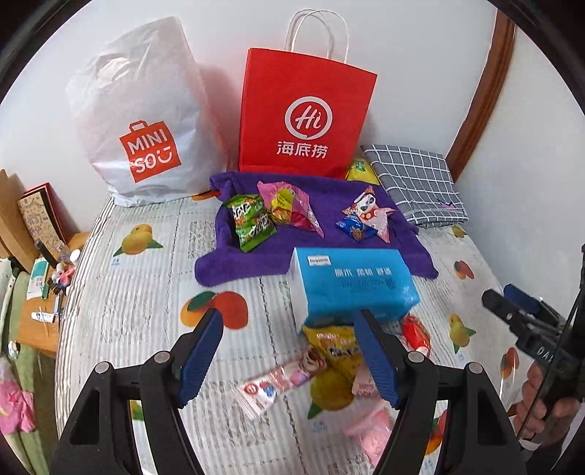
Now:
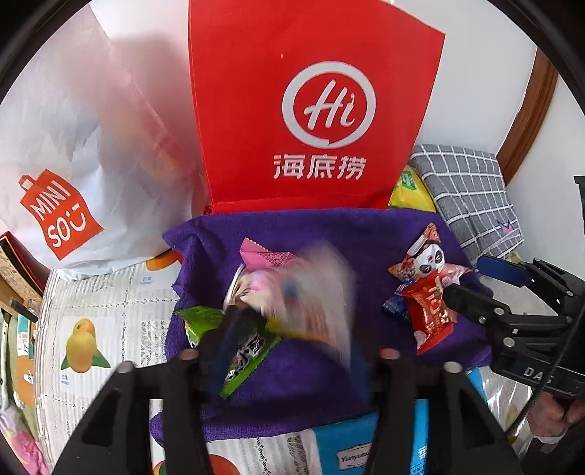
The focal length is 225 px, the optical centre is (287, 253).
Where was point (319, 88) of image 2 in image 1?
[303, 109]
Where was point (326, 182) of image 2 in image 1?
[305, 158]
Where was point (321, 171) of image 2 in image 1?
[302, 152]
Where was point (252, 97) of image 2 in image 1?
[271, 111]
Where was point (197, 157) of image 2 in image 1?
[228, 142]
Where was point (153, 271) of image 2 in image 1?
[198, 200]
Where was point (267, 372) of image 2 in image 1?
[268, 245]
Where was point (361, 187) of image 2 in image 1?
[325, 163]
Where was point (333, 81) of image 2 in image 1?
[310, 105]
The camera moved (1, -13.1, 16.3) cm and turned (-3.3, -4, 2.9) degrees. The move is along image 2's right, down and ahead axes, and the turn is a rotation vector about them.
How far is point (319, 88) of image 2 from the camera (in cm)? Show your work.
Same point in image 1: (303, 109)
Lens distortion: too large to triangulate
Depth ≈ 14.4 cm
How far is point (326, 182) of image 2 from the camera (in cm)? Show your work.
Same point in image 1: (305, 158)
Lens distortion: too large to triangulate
Depth ≈ 22.7 cm
